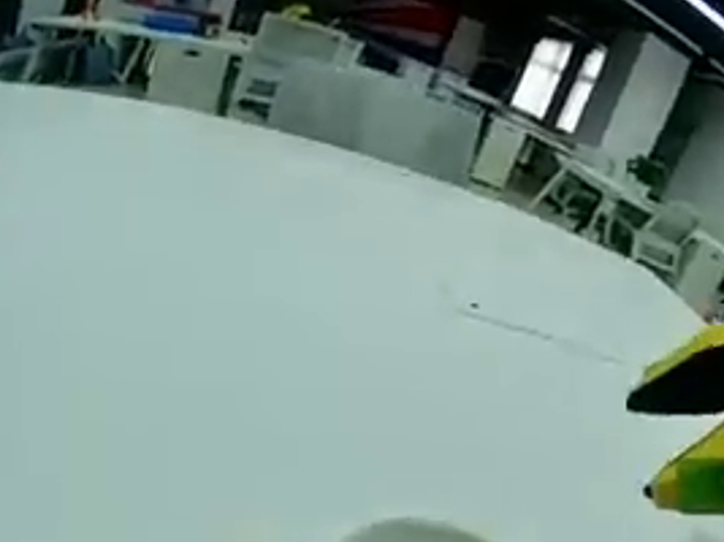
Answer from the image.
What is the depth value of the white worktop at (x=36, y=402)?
Roughly 272 mm
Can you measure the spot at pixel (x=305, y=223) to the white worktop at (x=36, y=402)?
Roughly 416 mm
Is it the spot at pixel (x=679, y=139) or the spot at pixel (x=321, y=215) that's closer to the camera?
The spot at pixel (x=321, y=215)
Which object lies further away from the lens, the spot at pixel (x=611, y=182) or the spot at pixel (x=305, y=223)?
The spot at pixel (x=611, y=182)
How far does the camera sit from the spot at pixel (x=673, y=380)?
Roughly 180 mm
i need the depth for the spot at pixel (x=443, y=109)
Roughly 1257 mm
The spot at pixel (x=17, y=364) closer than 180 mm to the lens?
Nope
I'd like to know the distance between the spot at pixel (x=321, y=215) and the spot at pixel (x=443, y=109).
Roughly 673 mm
